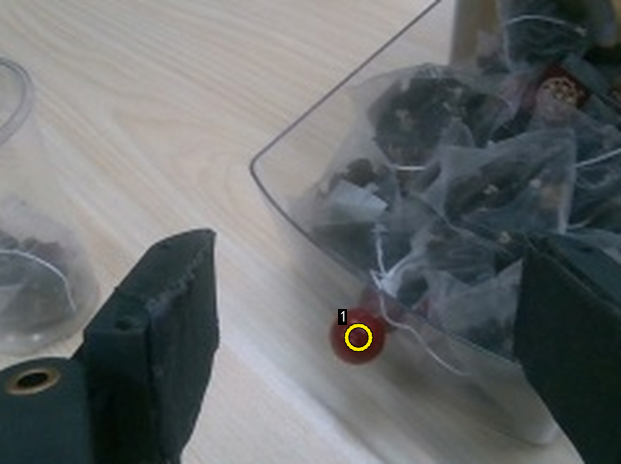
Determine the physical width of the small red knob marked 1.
About 18 millimeters.

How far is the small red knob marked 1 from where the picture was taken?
About 173 millimeters.

